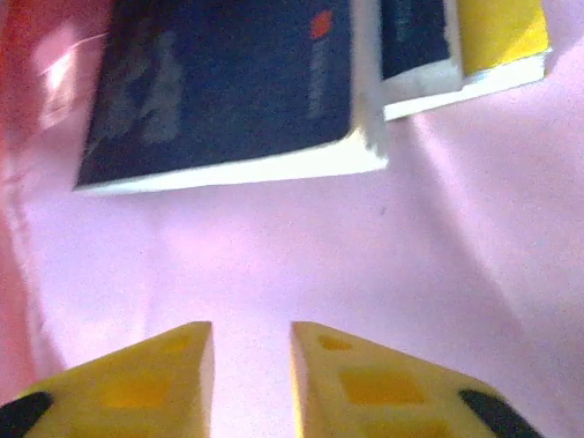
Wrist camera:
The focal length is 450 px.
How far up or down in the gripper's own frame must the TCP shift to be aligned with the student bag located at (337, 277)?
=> Down 2.7 cm
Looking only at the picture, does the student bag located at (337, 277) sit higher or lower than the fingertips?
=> Higher
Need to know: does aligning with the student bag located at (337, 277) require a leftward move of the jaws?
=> No
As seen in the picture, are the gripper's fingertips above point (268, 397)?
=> Yes
